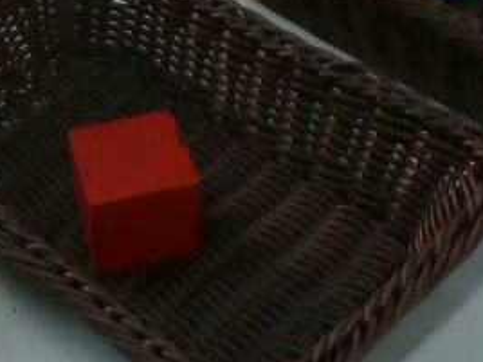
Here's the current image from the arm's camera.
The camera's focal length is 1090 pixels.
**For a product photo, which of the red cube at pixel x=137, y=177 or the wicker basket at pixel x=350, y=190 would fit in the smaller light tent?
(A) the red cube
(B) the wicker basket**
(A) the red cube

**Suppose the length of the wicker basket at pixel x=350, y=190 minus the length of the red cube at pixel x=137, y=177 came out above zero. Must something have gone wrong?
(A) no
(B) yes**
(A) no

